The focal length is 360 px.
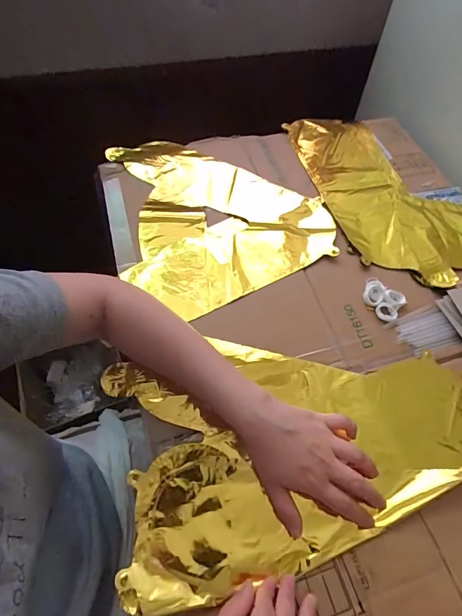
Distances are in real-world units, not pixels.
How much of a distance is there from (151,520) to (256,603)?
11.8cm

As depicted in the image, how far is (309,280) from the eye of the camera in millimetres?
507

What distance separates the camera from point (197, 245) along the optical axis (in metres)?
0.529

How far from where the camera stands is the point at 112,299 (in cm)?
37.5

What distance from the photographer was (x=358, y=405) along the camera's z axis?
0.413 m

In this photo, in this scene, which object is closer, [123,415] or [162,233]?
[162,233]

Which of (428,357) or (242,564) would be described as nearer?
(242,564)

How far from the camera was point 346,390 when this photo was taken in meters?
0.422

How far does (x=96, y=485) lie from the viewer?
0.481m

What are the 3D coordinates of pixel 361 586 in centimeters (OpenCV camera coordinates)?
(11.9, 25.4, 33.2)

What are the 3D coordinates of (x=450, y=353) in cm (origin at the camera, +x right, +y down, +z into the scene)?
(27.4, 5.6, 45.5)

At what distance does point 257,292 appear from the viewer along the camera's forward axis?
48.9 centimetres

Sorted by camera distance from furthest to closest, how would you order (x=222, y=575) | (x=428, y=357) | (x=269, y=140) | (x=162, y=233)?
(x=269, y=140)
(x=162, y=233)
(x=428, y=357)
(x=222, y=575)

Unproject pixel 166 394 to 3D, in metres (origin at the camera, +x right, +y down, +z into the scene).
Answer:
(-0.076, 0.101, 0.425)

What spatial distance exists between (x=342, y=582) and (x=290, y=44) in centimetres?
112.6

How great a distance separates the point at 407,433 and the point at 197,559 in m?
0.253

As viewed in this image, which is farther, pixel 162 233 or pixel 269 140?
pixel 269 140

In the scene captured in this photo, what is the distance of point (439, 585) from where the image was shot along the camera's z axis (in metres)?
0.335

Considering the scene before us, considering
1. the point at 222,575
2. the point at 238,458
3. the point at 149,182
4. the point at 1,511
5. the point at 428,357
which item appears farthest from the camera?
the point at 149,182

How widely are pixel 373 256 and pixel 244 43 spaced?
676 mm

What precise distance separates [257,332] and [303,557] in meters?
0.235

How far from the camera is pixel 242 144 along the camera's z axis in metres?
0.668

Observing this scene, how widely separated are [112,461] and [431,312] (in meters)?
0.493
